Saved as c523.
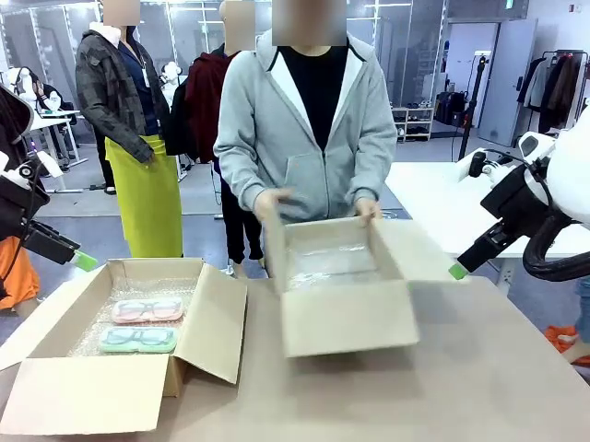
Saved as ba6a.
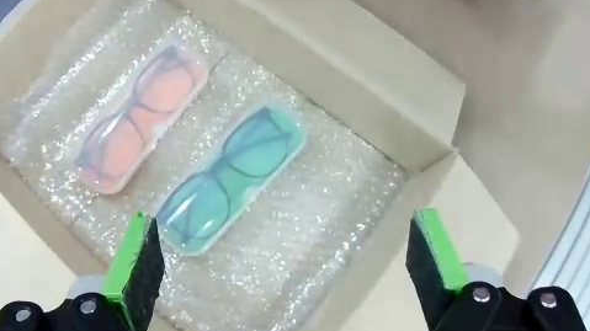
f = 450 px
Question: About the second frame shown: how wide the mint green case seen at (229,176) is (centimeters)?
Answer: 5.0

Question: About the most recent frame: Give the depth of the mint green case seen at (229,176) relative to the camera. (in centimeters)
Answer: 38.1

